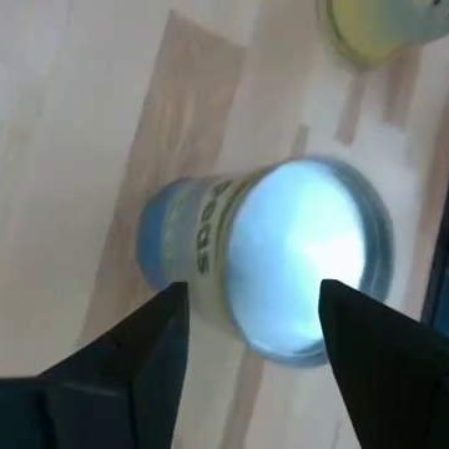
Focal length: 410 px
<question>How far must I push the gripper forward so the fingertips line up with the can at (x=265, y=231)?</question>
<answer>2.2 centimeters</answer>
